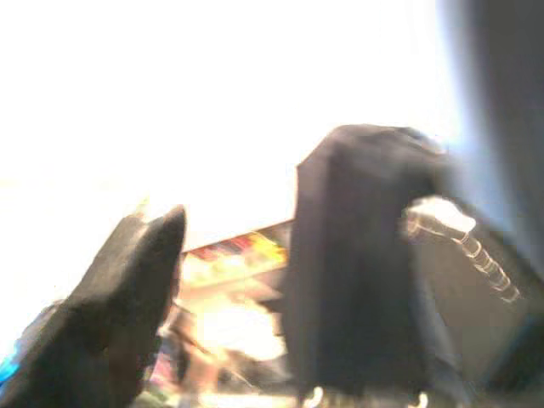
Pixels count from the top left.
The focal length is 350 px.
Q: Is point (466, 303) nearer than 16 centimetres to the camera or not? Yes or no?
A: yes
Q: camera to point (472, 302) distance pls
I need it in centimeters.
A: 7.4 centimetres
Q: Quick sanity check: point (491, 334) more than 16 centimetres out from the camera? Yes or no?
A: no
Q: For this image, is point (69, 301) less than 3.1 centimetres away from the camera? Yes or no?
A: no
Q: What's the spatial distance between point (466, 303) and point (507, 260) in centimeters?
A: 1.3 centimetres
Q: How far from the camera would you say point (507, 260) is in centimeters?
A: 7.0 centimetres
